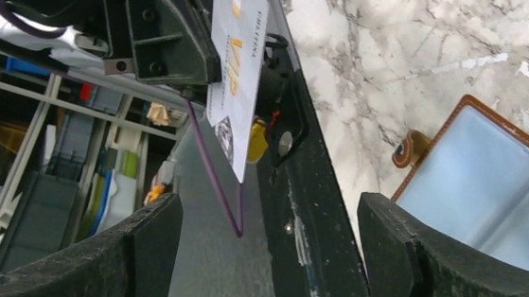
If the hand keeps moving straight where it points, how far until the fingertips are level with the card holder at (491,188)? 0.049 m.
